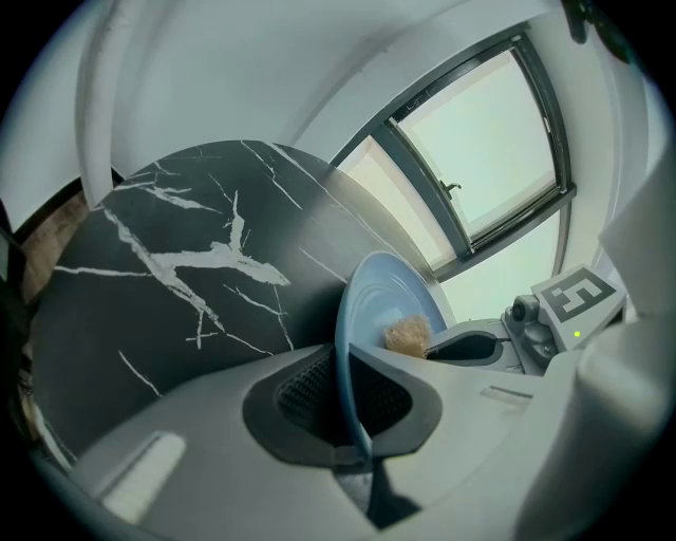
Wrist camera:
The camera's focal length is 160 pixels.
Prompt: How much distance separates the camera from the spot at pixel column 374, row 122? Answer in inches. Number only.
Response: 17.2

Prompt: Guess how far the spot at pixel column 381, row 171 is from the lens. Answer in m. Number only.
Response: 0.638

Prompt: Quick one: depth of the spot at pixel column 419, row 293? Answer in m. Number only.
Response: 0.220

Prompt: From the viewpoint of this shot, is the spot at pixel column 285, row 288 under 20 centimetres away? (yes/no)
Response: yes

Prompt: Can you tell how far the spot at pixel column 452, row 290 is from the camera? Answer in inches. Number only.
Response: 38.1

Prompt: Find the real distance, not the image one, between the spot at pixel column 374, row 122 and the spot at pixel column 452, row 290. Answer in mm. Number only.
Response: 1088

